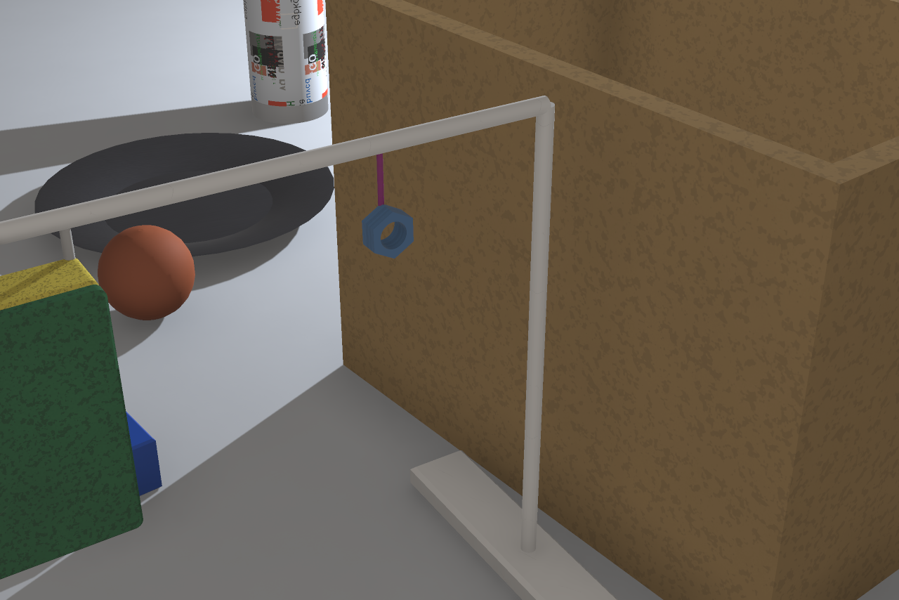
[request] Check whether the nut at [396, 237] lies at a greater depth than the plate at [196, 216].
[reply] No.
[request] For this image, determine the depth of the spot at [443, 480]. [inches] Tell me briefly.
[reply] Roughly 24.5 in.
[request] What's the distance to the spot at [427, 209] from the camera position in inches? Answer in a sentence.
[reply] I'd estimate 24.2 in.
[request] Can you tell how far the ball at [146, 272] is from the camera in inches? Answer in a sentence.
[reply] The camera is 29.2 in from the ball at [146, 272].
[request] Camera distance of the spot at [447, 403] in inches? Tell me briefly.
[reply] Somewhere near 25.9 in.
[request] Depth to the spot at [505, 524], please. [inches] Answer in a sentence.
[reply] Its depth is about 23.3 in.
